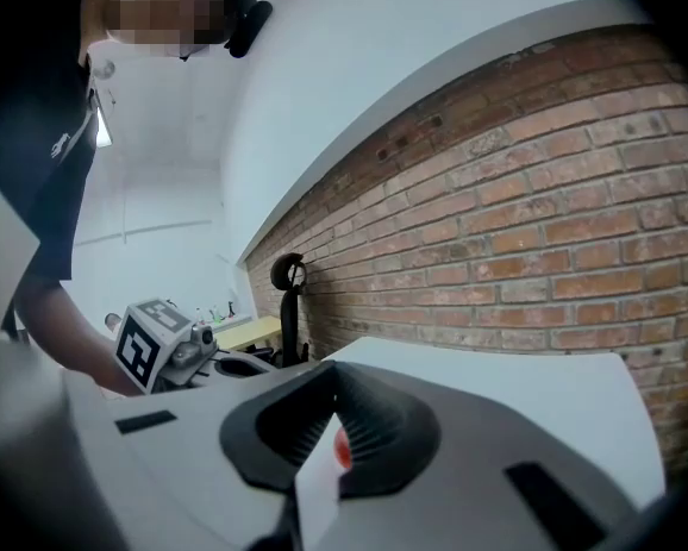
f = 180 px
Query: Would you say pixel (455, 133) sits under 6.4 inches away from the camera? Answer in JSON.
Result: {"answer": false}
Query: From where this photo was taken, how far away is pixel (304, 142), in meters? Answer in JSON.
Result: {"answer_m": 0.550}
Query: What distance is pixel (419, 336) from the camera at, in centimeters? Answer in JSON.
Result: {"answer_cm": 52.0}
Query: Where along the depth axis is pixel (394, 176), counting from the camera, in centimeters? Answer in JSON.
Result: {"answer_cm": 48.3}
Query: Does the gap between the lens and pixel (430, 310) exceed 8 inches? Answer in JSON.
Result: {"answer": true}
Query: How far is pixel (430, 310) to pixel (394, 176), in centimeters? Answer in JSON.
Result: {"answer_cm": 40.4}
